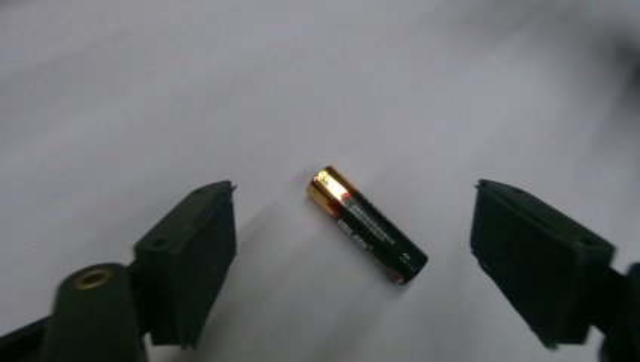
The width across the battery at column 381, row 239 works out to 0.5 in.
